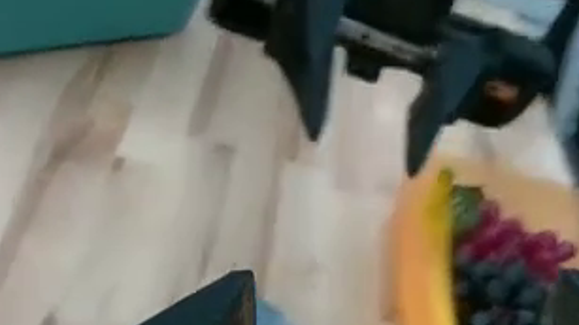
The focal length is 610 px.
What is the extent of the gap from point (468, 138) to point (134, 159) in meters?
0.350

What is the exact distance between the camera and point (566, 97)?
2.381 ft

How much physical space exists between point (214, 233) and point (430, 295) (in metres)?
0.167

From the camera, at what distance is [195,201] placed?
0.481m

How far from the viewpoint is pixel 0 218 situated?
42.6 cm

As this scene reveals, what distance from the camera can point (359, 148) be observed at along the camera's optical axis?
58.5 cm

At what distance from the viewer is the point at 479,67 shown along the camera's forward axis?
1.026 ft

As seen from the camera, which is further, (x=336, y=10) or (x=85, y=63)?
(x=85, y=63)

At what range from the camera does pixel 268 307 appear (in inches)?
15.22

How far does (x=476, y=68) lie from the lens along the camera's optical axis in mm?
313

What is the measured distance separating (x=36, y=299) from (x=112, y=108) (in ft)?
0.625

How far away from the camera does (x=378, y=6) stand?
325 mm

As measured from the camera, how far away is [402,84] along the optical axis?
68.9cm

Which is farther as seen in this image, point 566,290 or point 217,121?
point 217,121

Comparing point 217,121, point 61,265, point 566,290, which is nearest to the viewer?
point 566,290

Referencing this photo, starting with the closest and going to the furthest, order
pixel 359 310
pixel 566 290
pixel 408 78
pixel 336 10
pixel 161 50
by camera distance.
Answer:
pixel 566 290, pixel 336 10, pixel 359 310, pixel 161 50, pixel 408 78

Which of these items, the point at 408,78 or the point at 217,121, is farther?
the point at 408,78

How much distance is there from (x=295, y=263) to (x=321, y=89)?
0.673 feet

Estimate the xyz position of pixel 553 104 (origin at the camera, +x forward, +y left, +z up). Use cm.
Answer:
(74.3, -33.4, 7.3)

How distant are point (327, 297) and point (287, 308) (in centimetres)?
3.4

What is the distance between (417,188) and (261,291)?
0.144 m

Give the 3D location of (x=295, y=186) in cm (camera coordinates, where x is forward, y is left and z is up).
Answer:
(52.4, -0.6, -2.0)

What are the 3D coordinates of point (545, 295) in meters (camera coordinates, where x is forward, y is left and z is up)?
(0.429, -0.189, -0.098)
